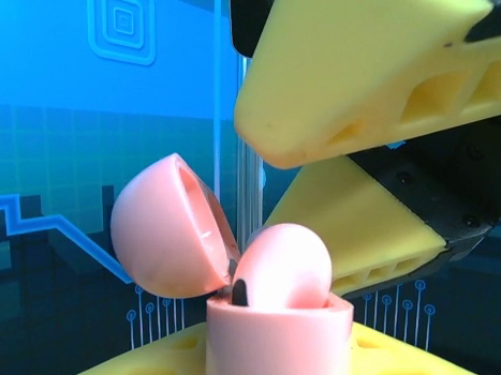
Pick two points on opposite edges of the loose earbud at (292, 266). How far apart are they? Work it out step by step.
Actual size ≈ 1.5 cm
Opposite edges: (238, 266), (332, 266)
Size in pixels = 332 − 238 = 94 px
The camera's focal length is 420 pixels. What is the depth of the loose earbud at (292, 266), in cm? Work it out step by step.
Depth = focal length × actual size ÷ size in pixels = 420 × 1.5 ÷ 94 = 6.7 cm
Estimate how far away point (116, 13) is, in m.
0.598
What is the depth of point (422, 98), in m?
0.071
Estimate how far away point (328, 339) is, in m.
0.053
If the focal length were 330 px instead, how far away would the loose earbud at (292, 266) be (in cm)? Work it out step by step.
Depth = focal length × actual size ÷ size in pixels = 330 × 1.5 ÷ 94 = 5.3 cm
